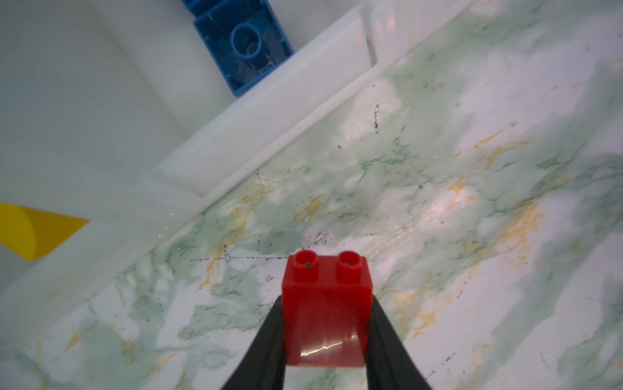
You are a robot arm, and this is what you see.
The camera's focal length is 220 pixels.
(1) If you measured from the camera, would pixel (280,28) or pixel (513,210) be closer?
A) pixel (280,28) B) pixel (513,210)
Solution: A
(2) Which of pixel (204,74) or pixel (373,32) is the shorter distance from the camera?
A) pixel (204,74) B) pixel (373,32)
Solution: B
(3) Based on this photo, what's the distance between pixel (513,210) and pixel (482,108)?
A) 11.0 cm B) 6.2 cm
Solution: B
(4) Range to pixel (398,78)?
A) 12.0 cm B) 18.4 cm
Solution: A
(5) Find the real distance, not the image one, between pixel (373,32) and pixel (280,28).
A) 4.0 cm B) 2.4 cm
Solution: A
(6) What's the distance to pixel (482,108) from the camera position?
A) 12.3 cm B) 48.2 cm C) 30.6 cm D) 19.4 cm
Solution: A
